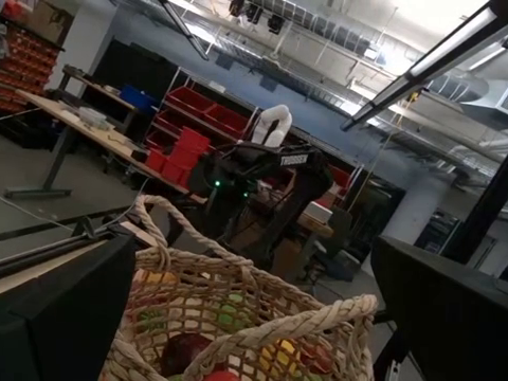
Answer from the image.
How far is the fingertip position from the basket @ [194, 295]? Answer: 14.2 inches.
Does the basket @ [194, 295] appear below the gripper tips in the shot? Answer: Yes.
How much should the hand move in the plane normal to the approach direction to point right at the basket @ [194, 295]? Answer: 2.2 inches to the left and 8.7 inches down.
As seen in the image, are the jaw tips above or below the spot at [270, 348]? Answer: Above.
